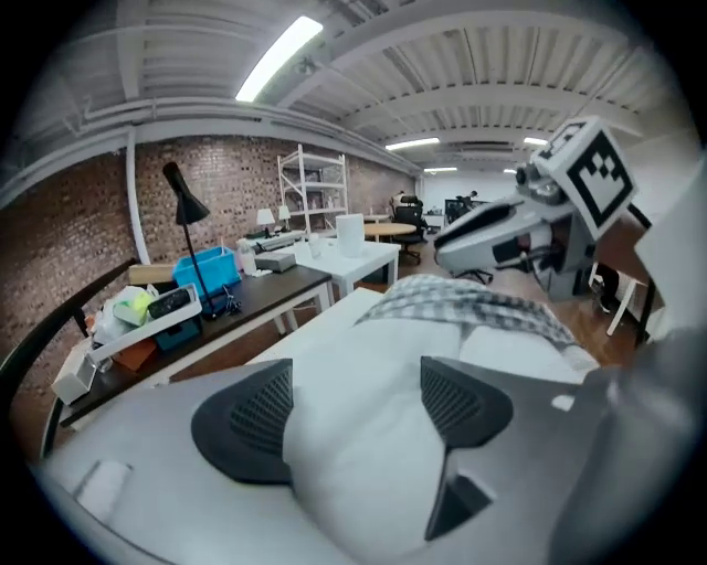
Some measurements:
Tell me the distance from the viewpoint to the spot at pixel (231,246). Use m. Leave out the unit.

2.082

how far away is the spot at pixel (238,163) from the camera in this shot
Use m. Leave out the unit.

1.843

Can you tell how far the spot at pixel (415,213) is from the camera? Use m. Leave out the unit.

2.944

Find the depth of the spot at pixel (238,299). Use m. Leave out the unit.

0.564

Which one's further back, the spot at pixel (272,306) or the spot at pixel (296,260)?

spot at pixel (296,260)

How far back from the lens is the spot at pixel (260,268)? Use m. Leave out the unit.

0.839

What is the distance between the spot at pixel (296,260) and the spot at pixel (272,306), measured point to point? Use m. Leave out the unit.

0.429

